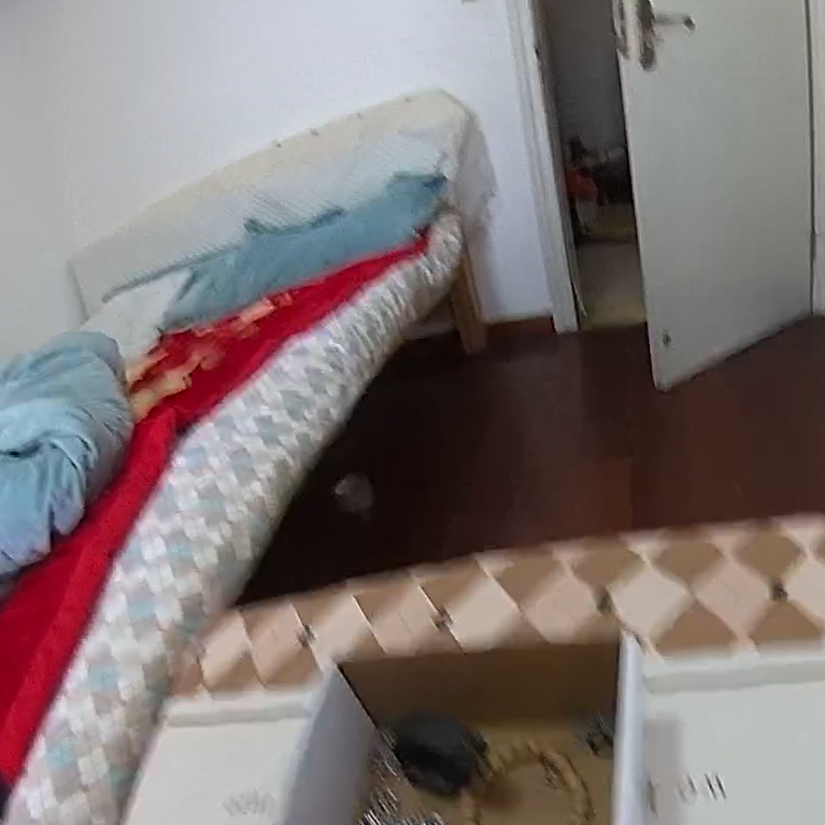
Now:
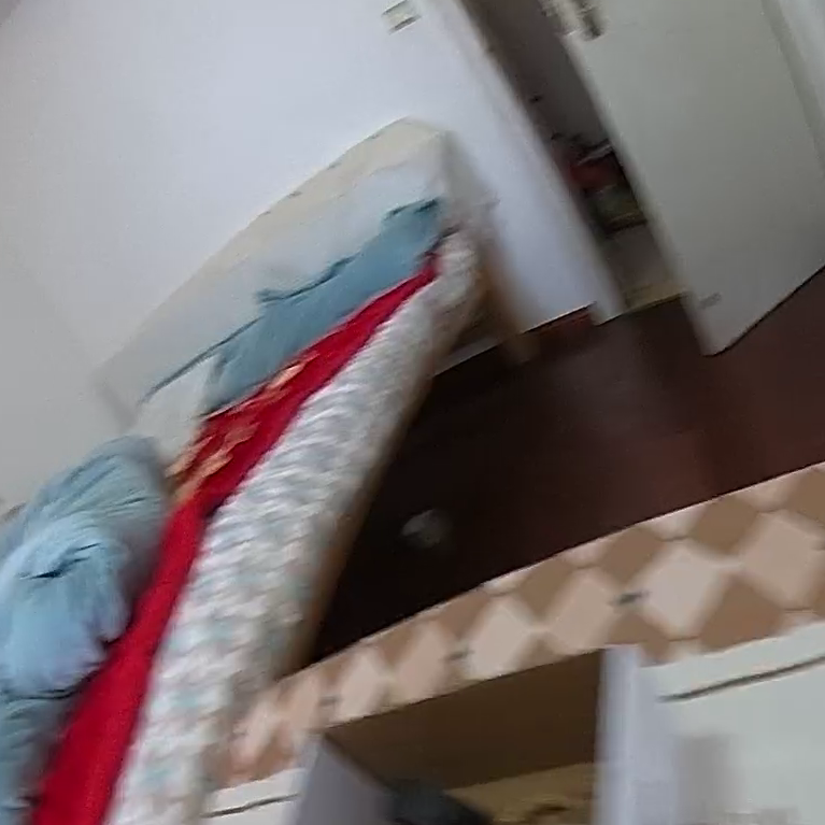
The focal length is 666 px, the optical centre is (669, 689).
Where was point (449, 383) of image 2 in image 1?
[402, 357]
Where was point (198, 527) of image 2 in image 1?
[168, 442]
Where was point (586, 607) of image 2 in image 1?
[568, 600]
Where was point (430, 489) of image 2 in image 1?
[362, 456]
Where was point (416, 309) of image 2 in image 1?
[402, 281]
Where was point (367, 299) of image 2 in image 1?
[354, 257]
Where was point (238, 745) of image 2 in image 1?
[202, 662]
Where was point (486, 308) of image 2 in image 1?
[455, 292]
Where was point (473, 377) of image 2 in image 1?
[423, 355]
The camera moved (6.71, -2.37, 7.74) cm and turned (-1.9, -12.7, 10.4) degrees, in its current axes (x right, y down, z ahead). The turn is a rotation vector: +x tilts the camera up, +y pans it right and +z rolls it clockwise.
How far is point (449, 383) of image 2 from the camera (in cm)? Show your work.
Same point in image 1: (402, 357)
Lens distortion: too large to triangulate
Depth by eye ≈ 201.9 cm
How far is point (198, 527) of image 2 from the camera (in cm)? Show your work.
Same point in image 1: (168, 442)
Lens distortion: too large to triangulate
Depth by eye ≈ 69.2 cm
